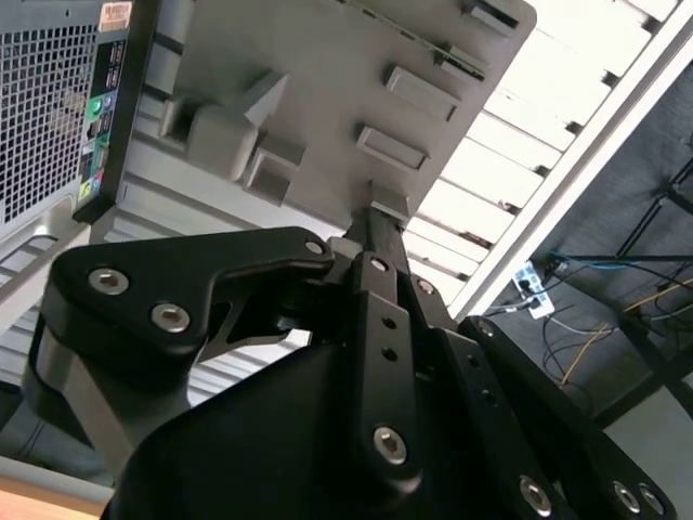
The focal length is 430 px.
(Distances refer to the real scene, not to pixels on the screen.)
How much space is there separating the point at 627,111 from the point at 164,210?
1.291 feet

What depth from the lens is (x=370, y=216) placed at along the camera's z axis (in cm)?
17.2

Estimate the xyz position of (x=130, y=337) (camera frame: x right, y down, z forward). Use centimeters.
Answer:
(-3.4, 1.3, 6.8)

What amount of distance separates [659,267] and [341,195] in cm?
133.0

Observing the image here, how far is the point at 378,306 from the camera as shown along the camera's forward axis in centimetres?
10.1

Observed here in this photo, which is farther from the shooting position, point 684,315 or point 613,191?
point 684,315

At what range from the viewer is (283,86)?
319 millimetres

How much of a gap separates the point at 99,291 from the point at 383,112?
0.29 m

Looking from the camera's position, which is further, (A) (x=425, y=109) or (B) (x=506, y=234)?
(B) (x=506, y=234)

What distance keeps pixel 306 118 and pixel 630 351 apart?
5.309ft

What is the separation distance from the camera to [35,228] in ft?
0.95

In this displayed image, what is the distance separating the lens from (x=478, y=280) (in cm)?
41.4

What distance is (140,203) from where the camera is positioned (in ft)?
1.26

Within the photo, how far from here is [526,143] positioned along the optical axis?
0.34 m

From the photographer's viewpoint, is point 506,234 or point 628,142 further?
point 628,142

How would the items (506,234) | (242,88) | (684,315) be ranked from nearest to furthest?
(242,88) → (506,234) → (684,315)

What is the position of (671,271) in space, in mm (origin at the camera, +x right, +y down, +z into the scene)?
(997, 45, 1293)

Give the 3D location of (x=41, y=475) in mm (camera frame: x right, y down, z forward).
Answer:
(-634, 456, 887)

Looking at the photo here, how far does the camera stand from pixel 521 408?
10.4 cm

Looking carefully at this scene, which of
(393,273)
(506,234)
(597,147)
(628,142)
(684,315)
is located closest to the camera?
(393,273)

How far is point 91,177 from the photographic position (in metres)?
0.33

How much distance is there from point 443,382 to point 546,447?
30mm

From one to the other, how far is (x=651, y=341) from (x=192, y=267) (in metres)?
1.61
